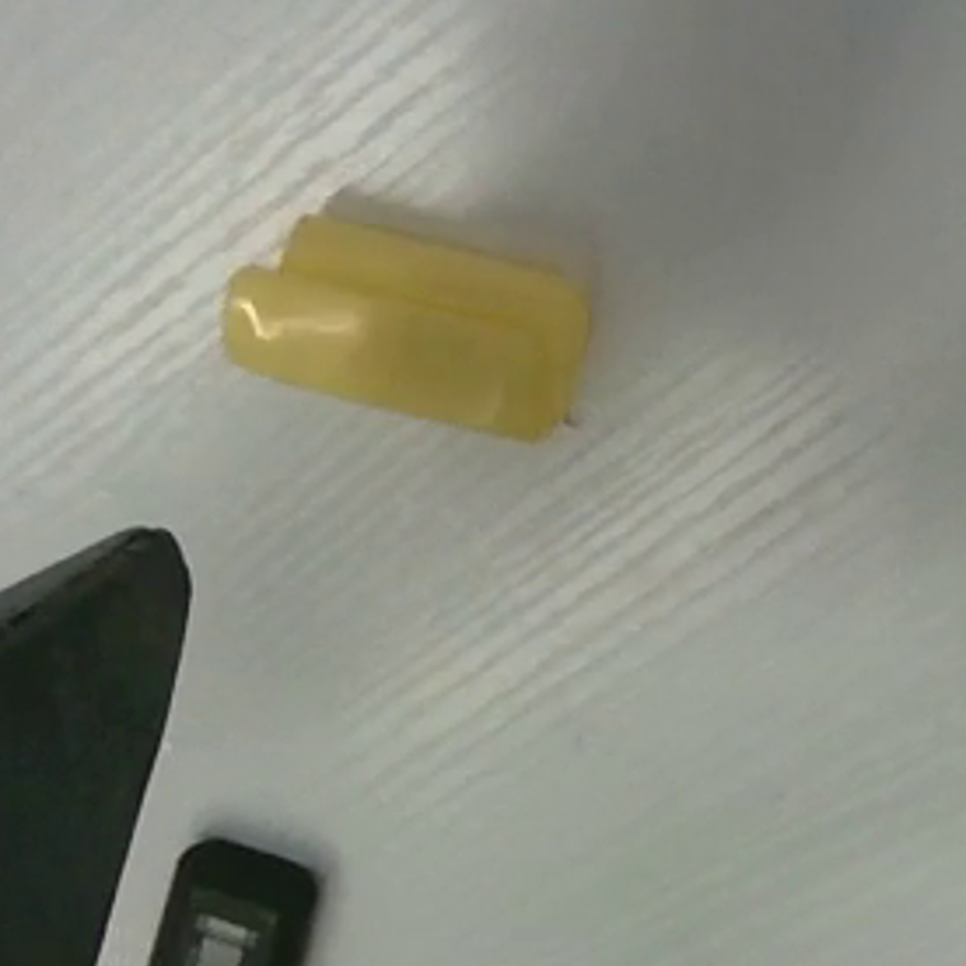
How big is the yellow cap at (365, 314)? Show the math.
True span ≈ 4.5 cm
Opposite edges: (237, 283), (577, 366)
Apparent span = √((577 − 237)² + (366 − 283)²) = 350 px
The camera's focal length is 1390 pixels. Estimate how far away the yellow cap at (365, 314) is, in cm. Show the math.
Depth = focal length × true span / apparent span = 1390 × 4.5 / 350 = 17.9 cm
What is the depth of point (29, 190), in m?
0.19
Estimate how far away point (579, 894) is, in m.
0.23
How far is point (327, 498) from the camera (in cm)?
20.5
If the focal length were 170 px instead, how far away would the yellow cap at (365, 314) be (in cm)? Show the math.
Depth = focal length × true span / apparent span = 170 × 4.5 / 350 = 2.2 cm
